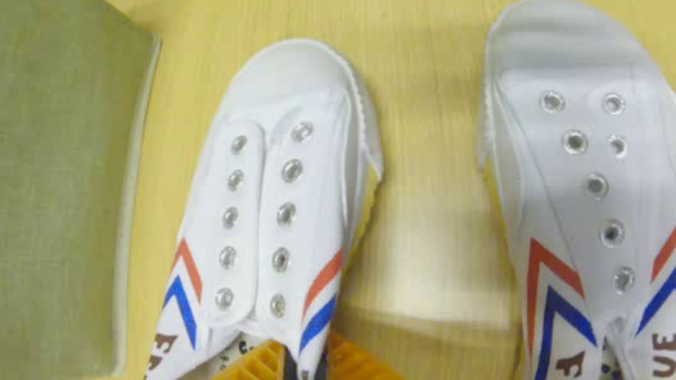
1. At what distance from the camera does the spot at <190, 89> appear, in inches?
9.4 in
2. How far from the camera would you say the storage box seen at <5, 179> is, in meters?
0.155 m
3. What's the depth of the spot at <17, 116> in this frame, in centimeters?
16.0 cm
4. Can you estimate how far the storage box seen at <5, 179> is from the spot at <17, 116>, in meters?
0.038 m
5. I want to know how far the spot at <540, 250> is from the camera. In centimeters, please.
12.2 cm
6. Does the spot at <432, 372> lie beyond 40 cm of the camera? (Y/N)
N
